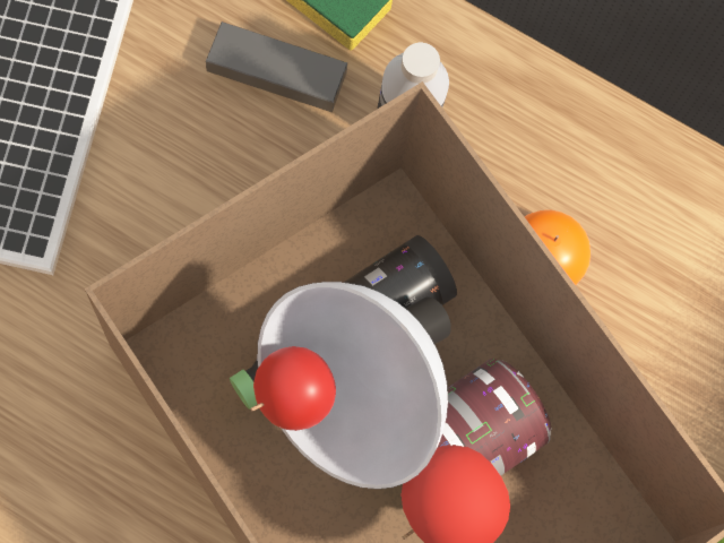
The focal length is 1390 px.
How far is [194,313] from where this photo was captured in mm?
1169

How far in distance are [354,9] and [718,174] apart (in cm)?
35.6

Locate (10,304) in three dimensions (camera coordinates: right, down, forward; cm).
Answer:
(-29.6, 2.8, 116.4)

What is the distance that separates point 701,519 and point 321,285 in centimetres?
34.3

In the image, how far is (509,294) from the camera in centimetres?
115.5

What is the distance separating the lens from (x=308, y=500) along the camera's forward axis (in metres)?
1.130

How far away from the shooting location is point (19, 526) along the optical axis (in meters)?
1.111

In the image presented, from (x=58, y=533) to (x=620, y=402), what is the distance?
45.8 centimetres

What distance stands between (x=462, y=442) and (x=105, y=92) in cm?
44.6

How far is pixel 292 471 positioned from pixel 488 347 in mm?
196

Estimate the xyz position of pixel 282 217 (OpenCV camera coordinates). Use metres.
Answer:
(-0.065, -0.044, 1.130)

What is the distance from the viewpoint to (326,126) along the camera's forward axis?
1.230 meters

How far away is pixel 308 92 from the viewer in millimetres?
1214

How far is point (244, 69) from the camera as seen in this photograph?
3.991 feet

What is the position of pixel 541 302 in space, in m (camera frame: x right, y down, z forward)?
(0.142, 0.025, 1.097)

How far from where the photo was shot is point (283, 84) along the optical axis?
1.215 m

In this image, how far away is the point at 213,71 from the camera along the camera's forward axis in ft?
4.047
